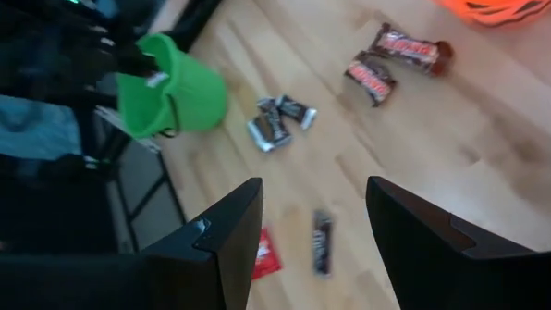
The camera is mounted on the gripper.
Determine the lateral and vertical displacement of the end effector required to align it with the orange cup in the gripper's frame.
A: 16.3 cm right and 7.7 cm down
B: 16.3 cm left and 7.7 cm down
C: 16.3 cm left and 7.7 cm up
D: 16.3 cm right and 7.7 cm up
D
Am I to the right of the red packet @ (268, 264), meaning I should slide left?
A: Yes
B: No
A
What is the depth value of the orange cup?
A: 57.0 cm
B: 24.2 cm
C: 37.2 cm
B
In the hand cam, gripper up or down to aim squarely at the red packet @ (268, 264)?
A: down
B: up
A
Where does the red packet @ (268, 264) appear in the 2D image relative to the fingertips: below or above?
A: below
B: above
A
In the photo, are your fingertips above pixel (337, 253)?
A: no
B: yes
B
